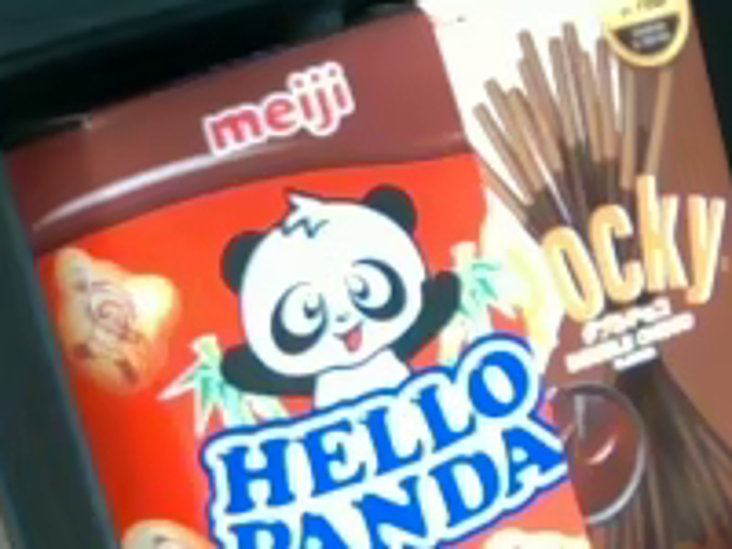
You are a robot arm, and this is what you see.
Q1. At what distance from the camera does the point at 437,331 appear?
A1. 19.0 centimeters

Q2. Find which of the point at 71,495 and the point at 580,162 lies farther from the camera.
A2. The point at 580,162

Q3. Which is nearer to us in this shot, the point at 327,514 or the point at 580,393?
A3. The point at 327,514

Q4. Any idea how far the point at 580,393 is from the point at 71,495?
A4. 13.1 centimeters

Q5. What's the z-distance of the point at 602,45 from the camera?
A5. 27.9 centimeters

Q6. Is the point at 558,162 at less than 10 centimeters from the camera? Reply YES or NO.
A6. NO

